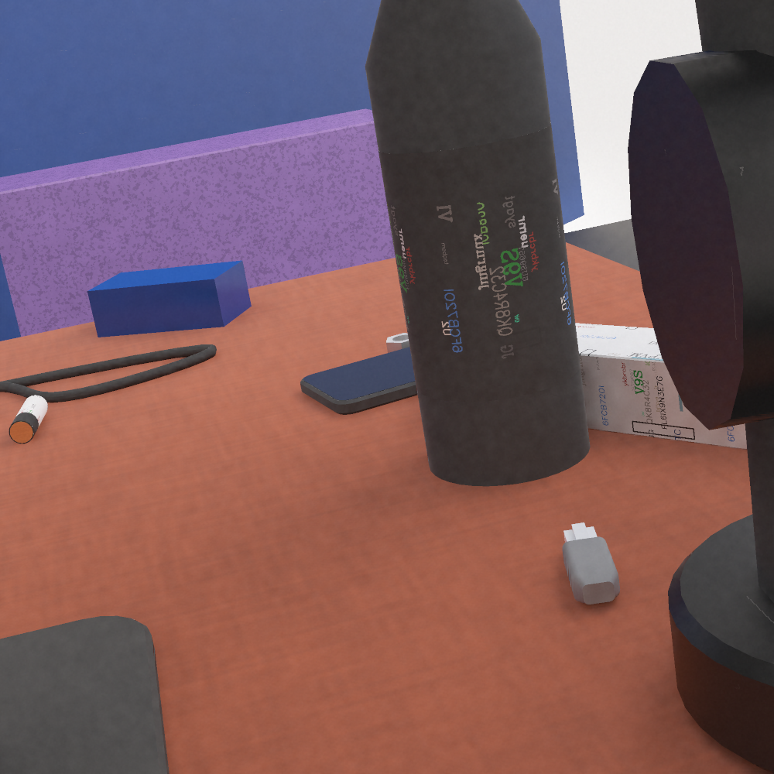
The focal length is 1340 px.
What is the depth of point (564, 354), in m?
0.588
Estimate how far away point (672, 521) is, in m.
0.529
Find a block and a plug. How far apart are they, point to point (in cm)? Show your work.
Block: at (170, 299), depth ≈ 96.5 cm
Plug: at (590, 566), depth ≈ 47.6 cm
Offset in the image plane ≈ 26.2 cm
Depth offset = 96.5 - 47.6 = 48.9 cm
Straight-line distance = sqrt(offset in the image plane^2 + depth offset^2) = sqrt(26.2^2 + 48.9^2) = 55.5 cm
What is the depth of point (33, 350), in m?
0.987
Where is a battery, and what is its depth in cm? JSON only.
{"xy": [28, 419], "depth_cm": 76.6}
